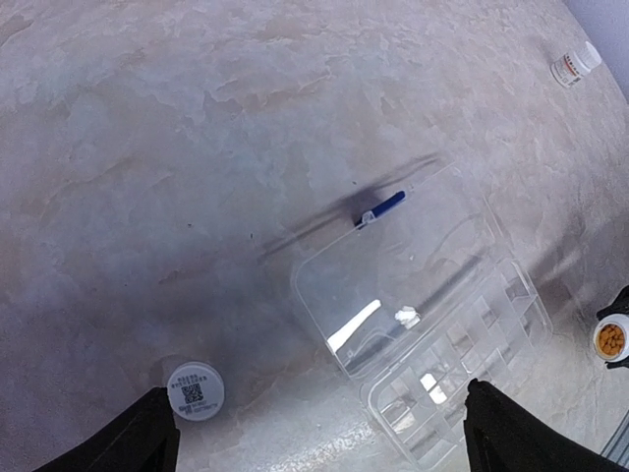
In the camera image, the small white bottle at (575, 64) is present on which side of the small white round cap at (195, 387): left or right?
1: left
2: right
2
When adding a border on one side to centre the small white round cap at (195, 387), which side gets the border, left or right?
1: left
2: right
1
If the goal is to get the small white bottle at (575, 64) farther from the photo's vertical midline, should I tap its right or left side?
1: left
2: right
1
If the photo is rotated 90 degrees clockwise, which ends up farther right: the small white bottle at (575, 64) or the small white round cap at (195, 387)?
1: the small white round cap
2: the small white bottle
2
